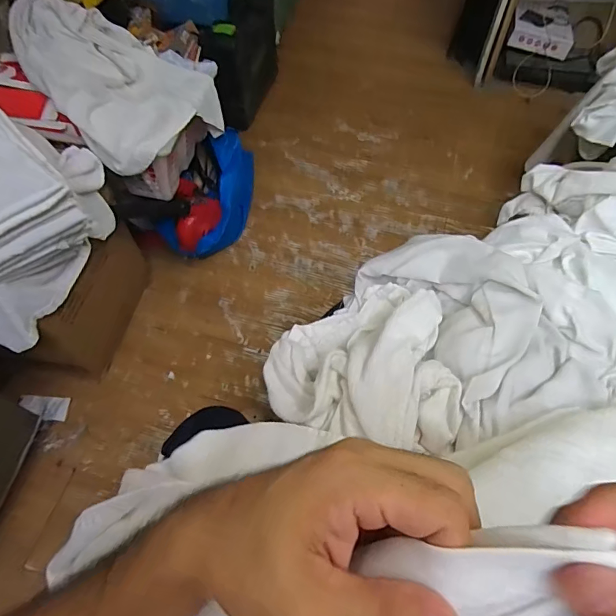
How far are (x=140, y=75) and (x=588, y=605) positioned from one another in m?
1.217

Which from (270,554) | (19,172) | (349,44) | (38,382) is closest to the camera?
(270,554)

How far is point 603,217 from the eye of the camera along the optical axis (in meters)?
0.726

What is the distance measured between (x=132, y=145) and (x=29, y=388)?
24.64 inches

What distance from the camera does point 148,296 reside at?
118.1 centimetres

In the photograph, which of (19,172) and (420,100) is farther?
(420,100)

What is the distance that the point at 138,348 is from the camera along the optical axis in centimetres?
110.3

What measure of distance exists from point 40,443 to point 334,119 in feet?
4.375

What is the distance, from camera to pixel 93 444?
3.316 feet

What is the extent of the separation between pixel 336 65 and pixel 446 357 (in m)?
1.552

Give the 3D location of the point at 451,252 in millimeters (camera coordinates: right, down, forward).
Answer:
(234, -91, 706)

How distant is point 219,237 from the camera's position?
1191 millimetres

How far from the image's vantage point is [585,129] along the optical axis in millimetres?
973

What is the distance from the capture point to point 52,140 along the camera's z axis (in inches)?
35.68

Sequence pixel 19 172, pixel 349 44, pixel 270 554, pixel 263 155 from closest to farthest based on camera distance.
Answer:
1. pixel 270 554
2. pixel 19 172
3. pixel 263 155
4. pixel 349 44

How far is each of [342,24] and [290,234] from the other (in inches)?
43.98

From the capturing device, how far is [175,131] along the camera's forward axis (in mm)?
919

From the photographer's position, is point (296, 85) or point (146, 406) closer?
point (146, 406)

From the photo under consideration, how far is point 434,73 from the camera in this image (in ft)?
5.661

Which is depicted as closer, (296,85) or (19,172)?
(19,172)

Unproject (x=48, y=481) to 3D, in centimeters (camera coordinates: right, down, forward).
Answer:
(-56.0, 37.5, 96.2)

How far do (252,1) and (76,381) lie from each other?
1.263 meters

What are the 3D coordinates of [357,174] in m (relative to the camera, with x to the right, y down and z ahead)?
(0.166, -0.443, 1.439)
